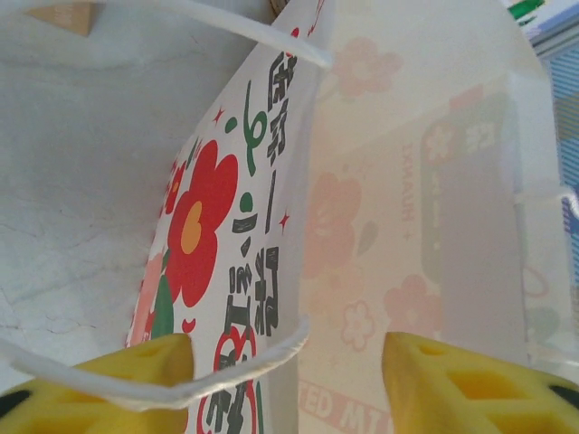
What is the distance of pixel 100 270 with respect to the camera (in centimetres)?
29.2

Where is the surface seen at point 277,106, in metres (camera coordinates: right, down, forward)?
(-0.003, -0.046, 0.147)

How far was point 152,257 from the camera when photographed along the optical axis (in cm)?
29.1

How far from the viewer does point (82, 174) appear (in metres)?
0.297

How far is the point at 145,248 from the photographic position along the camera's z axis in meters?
0.313

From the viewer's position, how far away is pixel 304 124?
0.114 metres

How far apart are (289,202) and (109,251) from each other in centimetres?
24.3

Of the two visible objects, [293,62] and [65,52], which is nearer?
[293,62]

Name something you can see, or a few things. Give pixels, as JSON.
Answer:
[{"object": "white handle strap", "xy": [227, 374]}]

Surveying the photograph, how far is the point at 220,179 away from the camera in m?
0.190

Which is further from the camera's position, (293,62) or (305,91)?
(293,62)

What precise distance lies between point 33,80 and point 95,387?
0.318m

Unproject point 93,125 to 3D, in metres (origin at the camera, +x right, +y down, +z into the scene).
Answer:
(-0.166, -0.081, 0.308)

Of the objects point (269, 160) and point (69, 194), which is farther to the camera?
point (69, 194)

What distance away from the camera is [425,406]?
2.65 inches

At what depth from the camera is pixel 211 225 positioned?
0.181 meters

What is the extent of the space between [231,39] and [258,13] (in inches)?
2.40

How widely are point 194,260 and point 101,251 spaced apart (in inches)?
5.97
